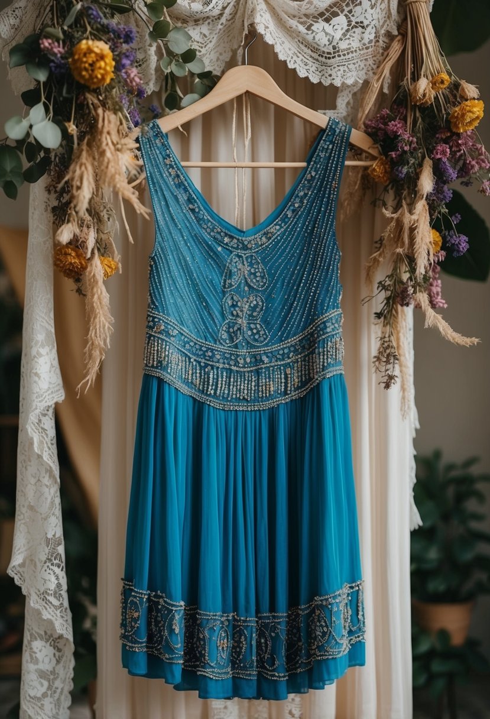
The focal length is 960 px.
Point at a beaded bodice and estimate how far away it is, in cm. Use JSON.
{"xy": [245, 284], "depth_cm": 176.6}
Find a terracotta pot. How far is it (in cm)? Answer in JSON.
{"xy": [445, 618], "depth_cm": 208.0}
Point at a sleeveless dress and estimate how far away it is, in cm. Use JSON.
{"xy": [242, 446], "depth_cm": 175.0}
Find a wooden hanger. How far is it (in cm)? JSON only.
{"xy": [264, 92], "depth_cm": 176.8}
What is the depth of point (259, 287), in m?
1.767
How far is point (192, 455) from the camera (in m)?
1.755
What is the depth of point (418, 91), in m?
1.713
